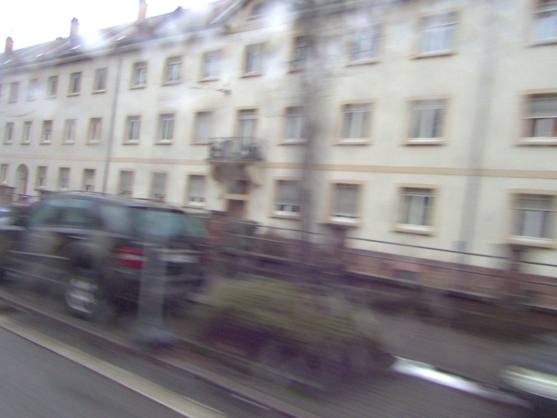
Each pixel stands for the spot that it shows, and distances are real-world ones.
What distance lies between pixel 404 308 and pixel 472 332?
4.33 ft

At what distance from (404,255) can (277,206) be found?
590 centimetres

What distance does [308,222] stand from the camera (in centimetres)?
510

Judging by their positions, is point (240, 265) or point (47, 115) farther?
point (47, 115)

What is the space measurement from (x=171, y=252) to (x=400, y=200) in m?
10.3

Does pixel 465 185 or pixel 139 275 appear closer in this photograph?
pixel 139 275

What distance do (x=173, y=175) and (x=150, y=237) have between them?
15.7 metres

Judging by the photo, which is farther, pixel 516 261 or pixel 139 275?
pixel 516 261

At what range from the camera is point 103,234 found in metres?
5.89

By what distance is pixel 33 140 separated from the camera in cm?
2938

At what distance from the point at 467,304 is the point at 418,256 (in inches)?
260

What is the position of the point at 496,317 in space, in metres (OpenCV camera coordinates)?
(3.92, 1.87, 7.06)

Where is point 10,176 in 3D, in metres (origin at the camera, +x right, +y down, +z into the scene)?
(-19.38, -2.21, 30.73)

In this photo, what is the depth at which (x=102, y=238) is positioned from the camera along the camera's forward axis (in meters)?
5.78

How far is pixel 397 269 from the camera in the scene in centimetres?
1417

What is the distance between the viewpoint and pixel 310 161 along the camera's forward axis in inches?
200

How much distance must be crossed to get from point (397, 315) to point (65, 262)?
234 inches

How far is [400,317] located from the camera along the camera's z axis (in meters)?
7.80

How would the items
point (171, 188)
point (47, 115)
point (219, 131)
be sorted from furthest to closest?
point (47, 115) > point (171, 188) > point (219, 131)

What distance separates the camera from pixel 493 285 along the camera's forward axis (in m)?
12.4

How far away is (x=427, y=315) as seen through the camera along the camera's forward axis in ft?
25.2

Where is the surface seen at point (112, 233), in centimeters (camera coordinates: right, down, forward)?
(-228, 33, 571)

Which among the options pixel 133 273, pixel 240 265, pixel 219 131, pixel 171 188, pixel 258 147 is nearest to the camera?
pixel 133 273
